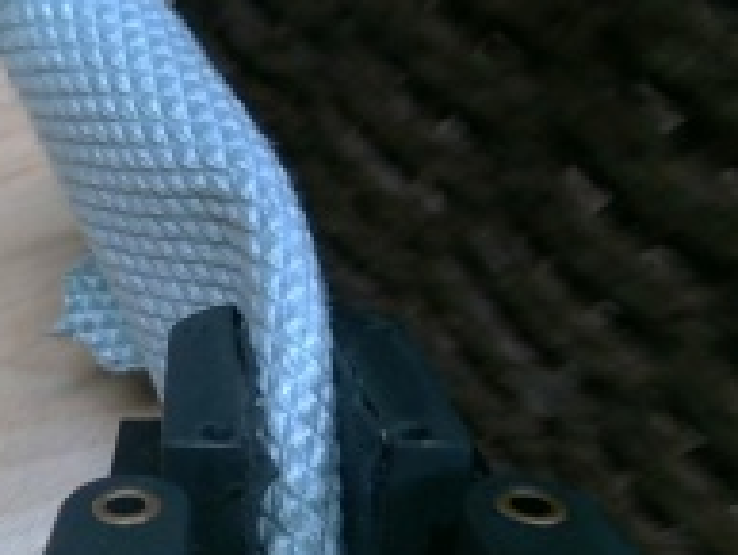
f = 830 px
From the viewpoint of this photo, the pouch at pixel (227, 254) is 10 centimetres away.
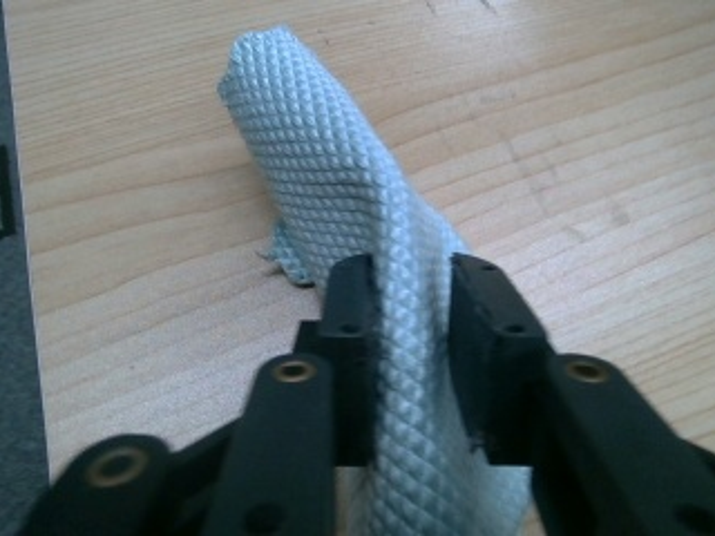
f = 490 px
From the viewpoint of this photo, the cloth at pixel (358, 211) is 10 centimetres away.
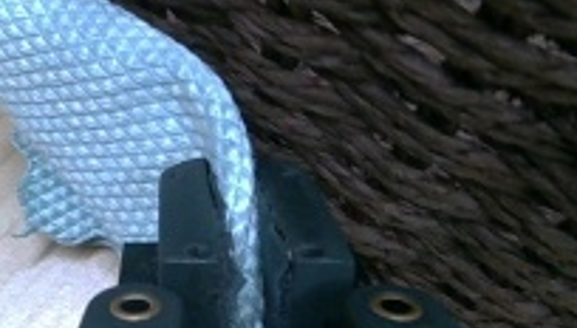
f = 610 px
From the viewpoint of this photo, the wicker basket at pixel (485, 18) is 9 centimetres away.
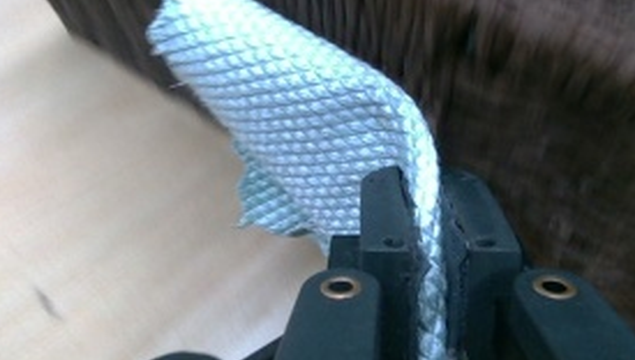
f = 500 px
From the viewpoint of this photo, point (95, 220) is 21 centimetres away.
